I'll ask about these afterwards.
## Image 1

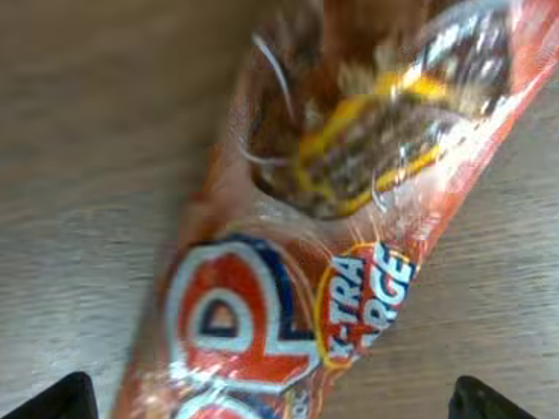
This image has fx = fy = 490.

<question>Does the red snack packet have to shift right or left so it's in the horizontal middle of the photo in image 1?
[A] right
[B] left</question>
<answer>B</answer>
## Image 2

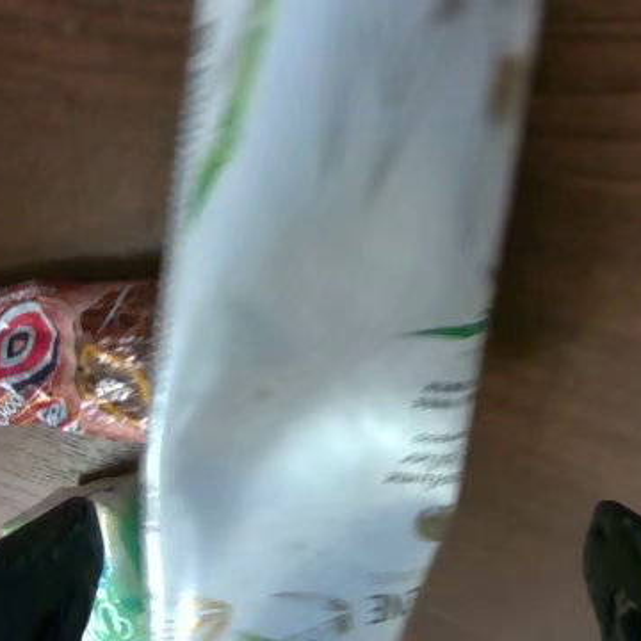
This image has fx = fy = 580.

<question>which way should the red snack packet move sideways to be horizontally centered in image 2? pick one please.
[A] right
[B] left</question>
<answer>A</answer>
